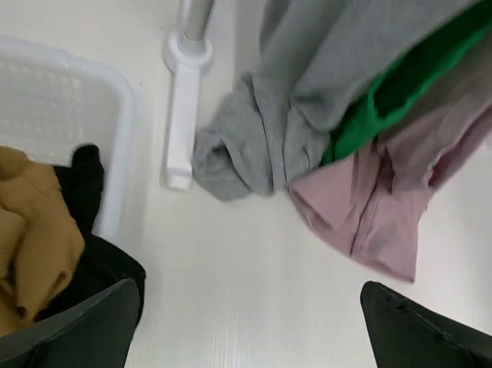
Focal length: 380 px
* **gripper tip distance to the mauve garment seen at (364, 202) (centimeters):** 38.4
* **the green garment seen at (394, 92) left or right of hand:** right
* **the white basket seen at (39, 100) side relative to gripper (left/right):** left
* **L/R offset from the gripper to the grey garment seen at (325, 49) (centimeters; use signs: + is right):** 6.9
